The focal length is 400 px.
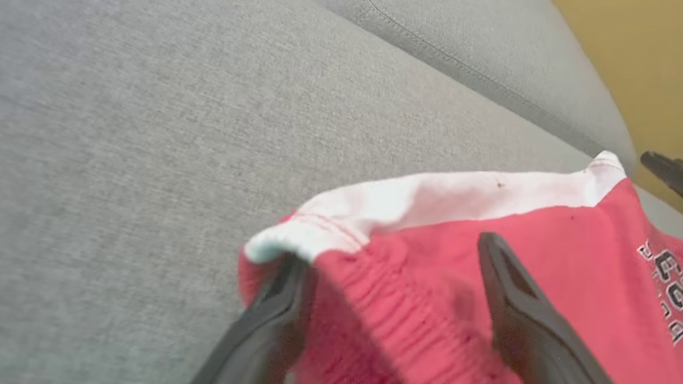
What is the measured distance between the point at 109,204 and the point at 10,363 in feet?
0.159

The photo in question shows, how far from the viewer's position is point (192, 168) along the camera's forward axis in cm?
15.0

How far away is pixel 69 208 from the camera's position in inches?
4.91

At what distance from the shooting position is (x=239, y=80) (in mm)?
191

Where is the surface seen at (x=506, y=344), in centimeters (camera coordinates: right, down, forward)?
(3.5, 3.3, 8.1)

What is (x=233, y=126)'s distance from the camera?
0.562 feet

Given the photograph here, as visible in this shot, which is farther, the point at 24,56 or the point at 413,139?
the point at 413,139

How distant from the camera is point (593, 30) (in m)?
0.887

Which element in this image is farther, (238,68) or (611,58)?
(611,58)

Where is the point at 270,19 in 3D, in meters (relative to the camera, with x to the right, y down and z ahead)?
(-0.040, -0.100, 0.245)

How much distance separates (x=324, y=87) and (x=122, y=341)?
15.2 cm

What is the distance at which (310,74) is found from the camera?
0.221 meters

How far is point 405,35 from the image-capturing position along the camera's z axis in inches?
18.17

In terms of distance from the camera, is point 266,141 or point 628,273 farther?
point 628,273

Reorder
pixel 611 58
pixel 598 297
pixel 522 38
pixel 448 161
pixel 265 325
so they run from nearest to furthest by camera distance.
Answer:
pixel 265 325 < pixel 598 297 < pixel 448 161 < pixel 522 38 < pixel 611 58

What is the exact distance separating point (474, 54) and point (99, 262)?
18.74 inches

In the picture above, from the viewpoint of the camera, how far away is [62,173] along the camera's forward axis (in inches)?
5.12

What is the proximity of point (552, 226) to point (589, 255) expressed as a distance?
0.025 meters

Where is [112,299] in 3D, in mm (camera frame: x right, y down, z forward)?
(-61, 29, 114)

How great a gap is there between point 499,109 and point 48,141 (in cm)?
30.6

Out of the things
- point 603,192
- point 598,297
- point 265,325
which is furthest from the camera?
point 603,192

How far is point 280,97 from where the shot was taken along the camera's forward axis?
19.6cm

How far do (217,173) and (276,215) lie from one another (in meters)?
0.026
